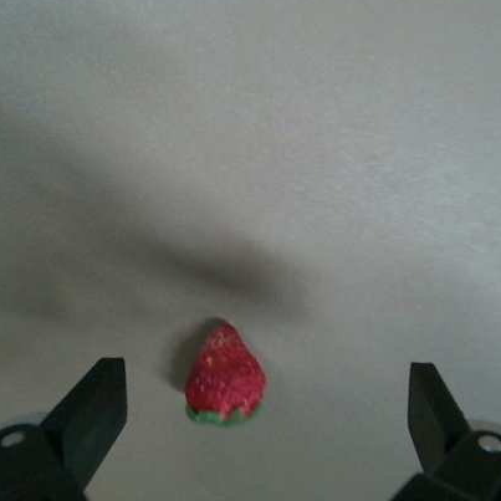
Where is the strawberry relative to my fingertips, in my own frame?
The TCP reaches the strawberry after a tool-frame translation of 1.4 cm left, 0.4 cm up and 0.1 cm back.

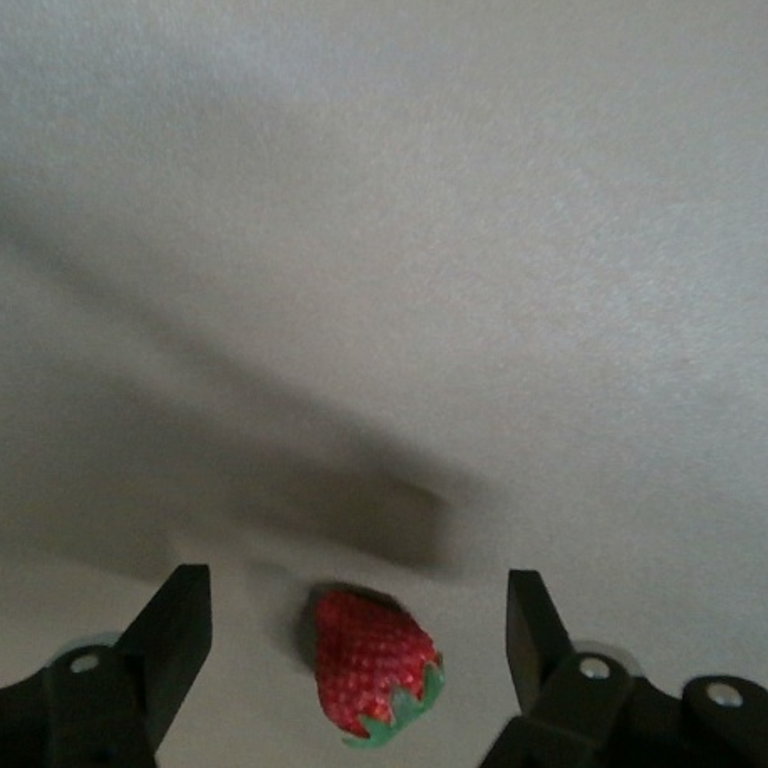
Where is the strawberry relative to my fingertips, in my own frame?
The TCP reaches the strawberry after a tool-frame translation of 0.5 cm right, 0.5 cm down and 1.1 cm back.

